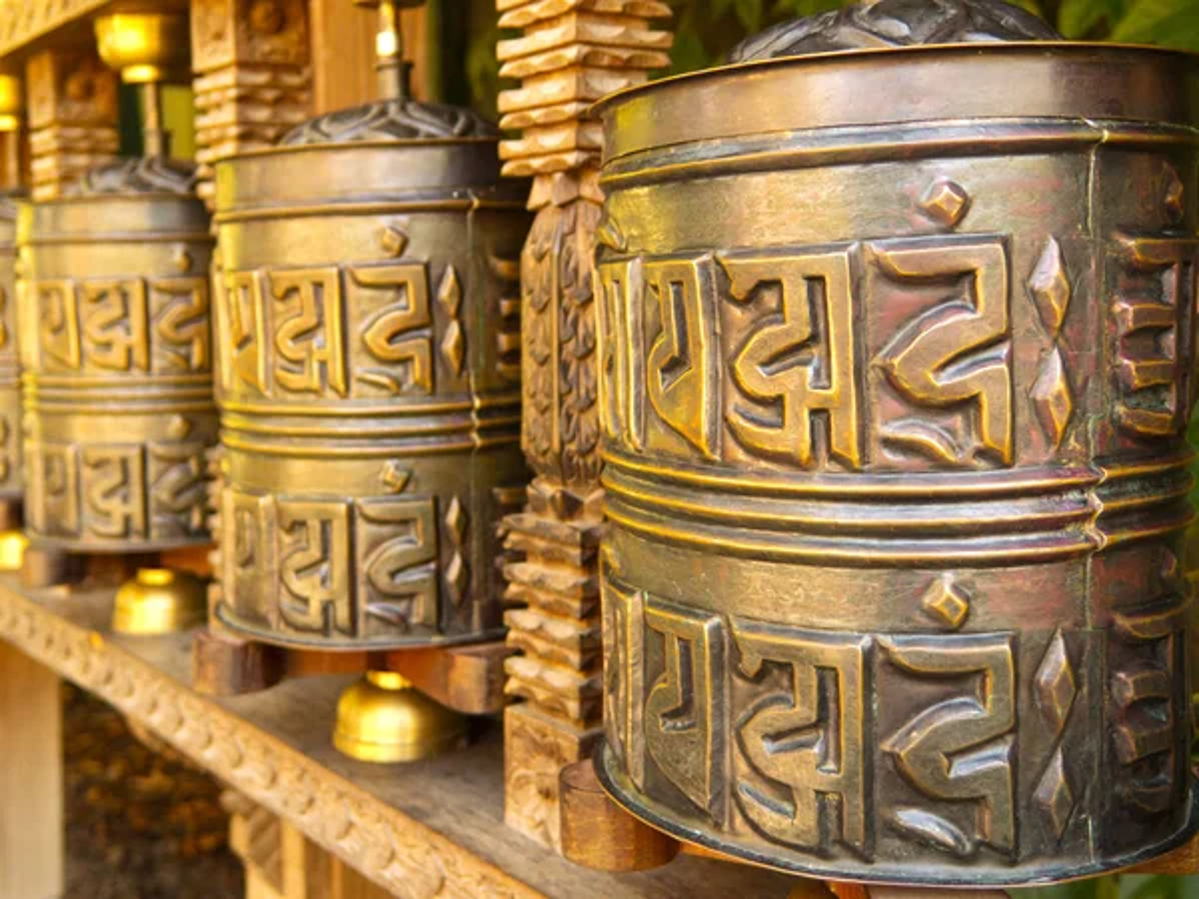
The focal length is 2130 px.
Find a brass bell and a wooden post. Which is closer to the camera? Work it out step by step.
Brass bell: pixel (394, 722), depth ≈ 119.9 cm
Wooden post: pixel (68, 116), depth ≈ 166.6 cm
Depths: 119.9 < 166.6
Answer: brass bell
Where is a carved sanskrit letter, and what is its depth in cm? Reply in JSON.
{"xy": [808, 738], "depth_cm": 85.3}
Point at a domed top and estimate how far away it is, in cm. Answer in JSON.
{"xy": [392, 124], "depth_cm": 111.7}
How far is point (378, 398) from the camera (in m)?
1.09
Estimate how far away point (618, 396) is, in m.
0.91
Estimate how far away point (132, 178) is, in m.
1.42
